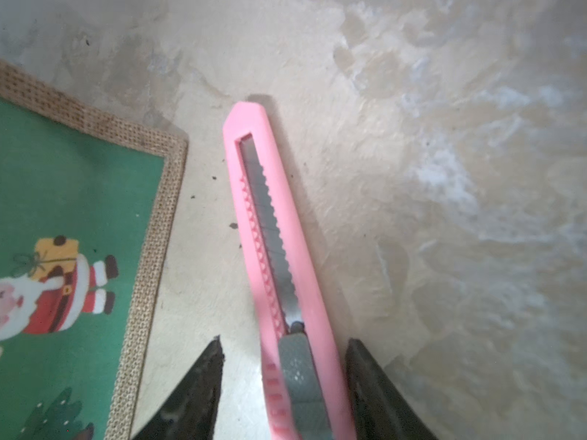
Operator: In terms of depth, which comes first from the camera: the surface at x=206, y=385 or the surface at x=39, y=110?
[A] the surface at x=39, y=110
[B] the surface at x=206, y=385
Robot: [B]
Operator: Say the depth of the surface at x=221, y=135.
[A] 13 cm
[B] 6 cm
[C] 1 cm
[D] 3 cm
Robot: [A]
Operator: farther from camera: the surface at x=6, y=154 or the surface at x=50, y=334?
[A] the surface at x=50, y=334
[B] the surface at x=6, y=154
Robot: [A]
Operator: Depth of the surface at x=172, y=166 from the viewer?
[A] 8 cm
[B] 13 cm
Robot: [B]
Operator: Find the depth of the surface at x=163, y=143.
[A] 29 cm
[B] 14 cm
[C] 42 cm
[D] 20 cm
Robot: [B]
